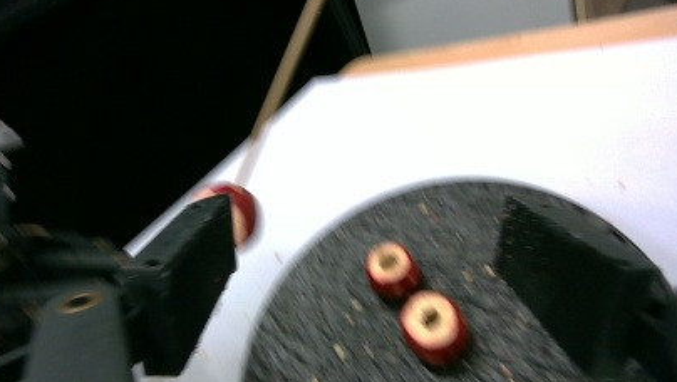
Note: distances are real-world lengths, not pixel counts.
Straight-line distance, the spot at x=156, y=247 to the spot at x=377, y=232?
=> 193 millimetres
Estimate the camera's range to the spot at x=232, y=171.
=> 511 millimetres
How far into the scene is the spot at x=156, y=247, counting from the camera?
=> 72 millimetres
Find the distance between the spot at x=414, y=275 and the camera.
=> 205 millimetres
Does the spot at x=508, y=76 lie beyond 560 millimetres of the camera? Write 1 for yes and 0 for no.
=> 0
